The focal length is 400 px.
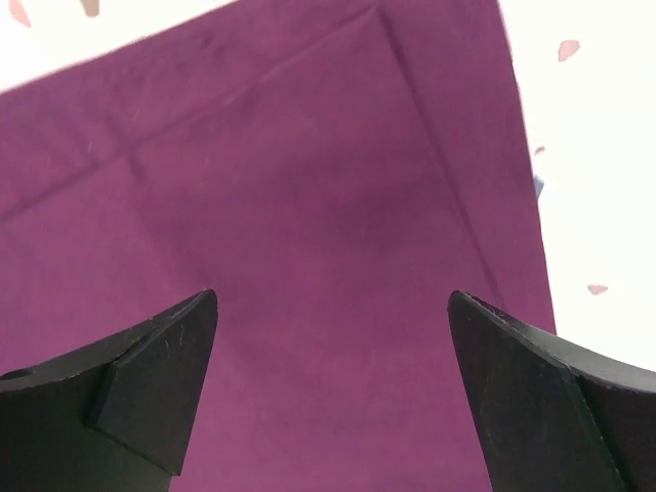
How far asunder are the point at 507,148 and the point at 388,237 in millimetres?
72

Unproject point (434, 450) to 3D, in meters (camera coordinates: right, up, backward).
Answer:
(0.062, -0.126, -0.255)

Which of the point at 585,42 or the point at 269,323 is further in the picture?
the point at 269,323

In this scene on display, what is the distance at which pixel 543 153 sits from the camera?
0.191 meters

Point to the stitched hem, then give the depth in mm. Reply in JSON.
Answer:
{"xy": [440, 144], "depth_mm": 194}

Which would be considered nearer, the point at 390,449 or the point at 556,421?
the point at 556,421

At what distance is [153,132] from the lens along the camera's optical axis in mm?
209

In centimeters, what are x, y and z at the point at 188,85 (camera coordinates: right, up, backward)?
(-7.4, 8.3, -19.9)

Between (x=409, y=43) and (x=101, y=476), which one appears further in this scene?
(x=409, y=43)

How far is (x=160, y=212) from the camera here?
223 mm

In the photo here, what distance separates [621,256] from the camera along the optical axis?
0.202 meters

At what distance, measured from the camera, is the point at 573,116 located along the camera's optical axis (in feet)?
0.604

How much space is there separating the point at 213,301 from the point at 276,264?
8.0 centimetres

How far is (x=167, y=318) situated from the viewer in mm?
112

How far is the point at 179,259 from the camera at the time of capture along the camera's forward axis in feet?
0.755

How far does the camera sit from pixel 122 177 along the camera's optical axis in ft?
0.718

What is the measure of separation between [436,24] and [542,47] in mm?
48

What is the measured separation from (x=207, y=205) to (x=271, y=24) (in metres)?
0.095
